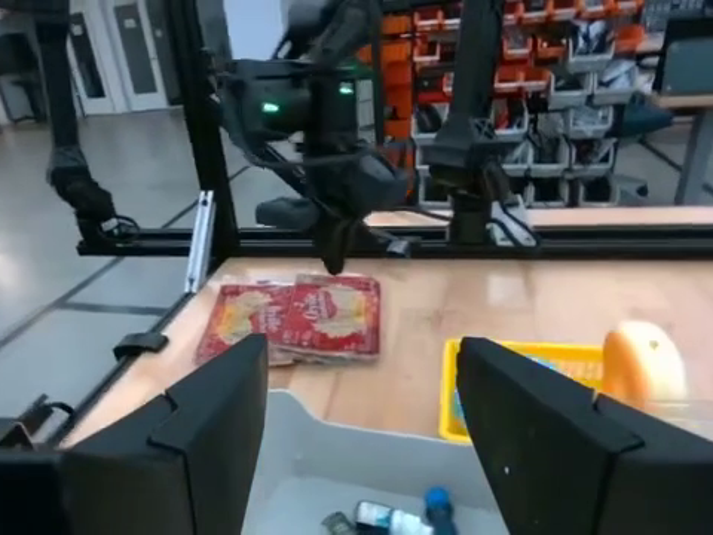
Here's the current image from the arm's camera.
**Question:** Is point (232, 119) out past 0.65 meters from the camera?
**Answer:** no

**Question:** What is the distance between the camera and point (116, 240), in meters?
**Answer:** 0.76

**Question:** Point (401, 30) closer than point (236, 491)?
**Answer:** no

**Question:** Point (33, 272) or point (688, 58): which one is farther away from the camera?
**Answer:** point (33, 272)

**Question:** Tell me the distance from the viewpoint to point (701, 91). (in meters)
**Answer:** 1.82

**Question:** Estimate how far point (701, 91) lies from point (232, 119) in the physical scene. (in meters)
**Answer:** 2.01

